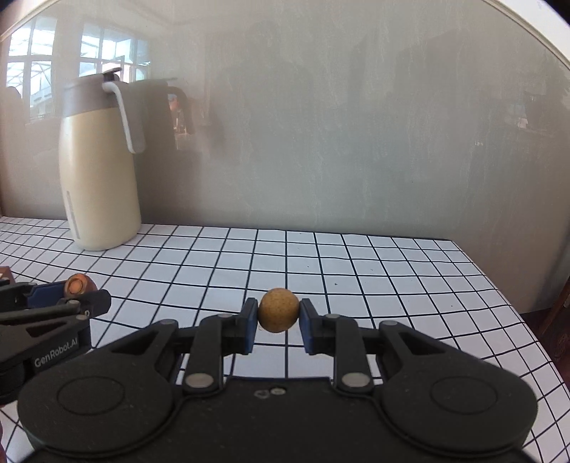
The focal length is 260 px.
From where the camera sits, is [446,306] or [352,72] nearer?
[446,306]

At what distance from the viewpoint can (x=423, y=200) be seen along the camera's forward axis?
17.57 inches

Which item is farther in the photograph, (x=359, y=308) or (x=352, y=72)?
(x=352, y=72)

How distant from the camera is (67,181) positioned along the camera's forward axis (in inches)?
11.71

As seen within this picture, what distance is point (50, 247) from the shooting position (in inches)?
13.62

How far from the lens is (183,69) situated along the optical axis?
353 mm

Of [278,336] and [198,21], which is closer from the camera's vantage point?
[278,336]

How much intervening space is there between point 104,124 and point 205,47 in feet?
0.661

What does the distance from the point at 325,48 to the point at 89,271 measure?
487 mm

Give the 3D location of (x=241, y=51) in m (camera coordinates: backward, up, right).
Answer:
(-0.341, 0.302, -0.060)

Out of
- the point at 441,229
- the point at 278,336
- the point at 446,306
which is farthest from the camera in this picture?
the point at 441,229

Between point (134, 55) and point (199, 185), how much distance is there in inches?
11.15

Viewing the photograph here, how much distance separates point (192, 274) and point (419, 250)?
0.362 metres

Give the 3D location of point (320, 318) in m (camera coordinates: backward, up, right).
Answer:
(-0.106, -0.031, 0.017)

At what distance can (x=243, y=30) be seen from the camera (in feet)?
1.057

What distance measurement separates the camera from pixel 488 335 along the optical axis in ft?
0.762

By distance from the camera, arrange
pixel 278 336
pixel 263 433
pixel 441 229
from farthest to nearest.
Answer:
pixel 441 229, pixel 278 336, pixel 263 433

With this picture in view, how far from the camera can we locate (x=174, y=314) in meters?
0.260

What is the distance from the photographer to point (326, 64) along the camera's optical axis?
0.348 m

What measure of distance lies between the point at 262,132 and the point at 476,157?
0.416 meters

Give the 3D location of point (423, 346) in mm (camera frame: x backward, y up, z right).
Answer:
(-72, -34, 47)

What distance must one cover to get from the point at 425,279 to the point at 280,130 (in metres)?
0.318

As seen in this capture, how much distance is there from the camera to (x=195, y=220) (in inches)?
18.78
